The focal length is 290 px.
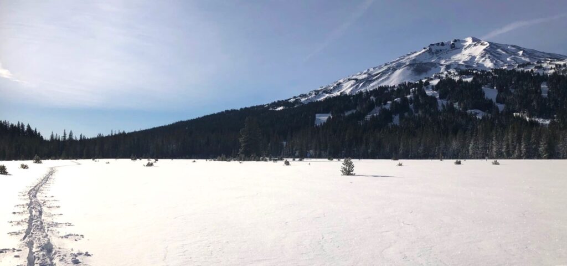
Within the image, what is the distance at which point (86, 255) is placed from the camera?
16.9 feet

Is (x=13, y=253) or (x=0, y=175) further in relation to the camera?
(x=0, y=175)

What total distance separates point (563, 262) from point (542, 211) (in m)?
4.39

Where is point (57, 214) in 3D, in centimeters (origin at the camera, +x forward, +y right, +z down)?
(845, -654, 234)

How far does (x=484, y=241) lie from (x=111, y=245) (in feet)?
23.7

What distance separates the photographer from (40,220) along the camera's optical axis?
25.2 ft

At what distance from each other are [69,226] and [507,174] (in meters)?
23.6

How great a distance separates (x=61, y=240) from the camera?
594 centimetres

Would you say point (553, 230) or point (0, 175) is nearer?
point (553, 230)

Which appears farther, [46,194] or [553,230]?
[46,194]

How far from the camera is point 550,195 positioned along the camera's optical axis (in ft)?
34.6

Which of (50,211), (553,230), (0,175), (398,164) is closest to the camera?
(553,230)

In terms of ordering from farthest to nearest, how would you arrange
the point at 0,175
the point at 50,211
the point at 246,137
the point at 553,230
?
the point at 246,137 > the point at 0,175 > the point at 50,211 > the point at 553,230

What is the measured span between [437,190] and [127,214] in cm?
1160

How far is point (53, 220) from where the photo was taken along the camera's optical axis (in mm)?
7629

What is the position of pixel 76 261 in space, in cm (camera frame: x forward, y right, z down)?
(484, -343, 212)

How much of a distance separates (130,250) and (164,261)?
1004 mm

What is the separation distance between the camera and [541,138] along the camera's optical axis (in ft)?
248

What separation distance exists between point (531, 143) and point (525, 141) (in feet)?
8.54

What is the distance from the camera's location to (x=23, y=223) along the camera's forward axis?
7297 mm

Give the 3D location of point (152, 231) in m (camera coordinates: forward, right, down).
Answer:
(6.73, -3.01, 2.26)

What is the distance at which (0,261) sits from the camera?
4812 mm

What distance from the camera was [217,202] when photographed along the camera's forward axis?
33.8ft
